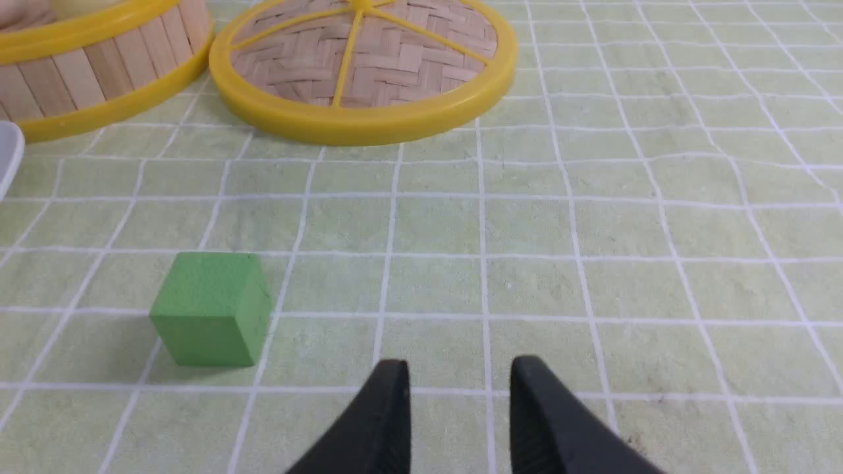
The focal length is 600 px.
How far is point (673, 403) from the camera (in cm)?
24.1
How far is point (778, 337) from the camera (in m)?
0.26
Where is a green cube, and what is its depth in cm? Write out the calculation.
Location: (212, 307)
Edge pixels: (152, 307), (271, 311)
Size in the image = √((271 - 152)² + (311 - 307)²) = 119 px
Actual size ≈ 5.0 cm
Depth = focal length · actual size / size in the image = 600 · 5.0 / 119 = 25.2 cm
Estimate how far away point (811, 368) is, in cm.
25.2
